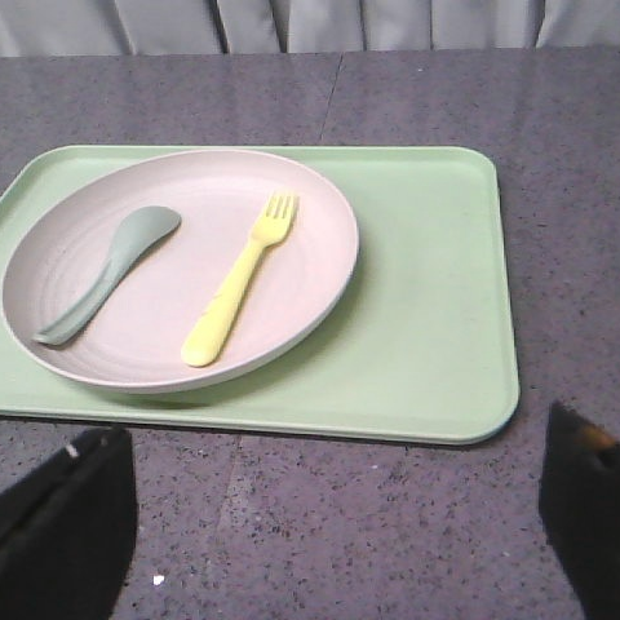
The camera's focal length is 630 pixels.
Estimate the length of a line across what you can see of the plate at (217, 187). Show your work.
Actual size ≈ 22.0 cm
Edge pixels: (10, 329), (353, 214)
Apparent size = √((353 − 10)² + (329 − 214)²) = 362 px
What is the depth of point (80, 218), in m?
0.46
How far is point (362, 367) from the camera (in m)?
0.36
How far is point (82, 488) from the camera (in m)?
0.10
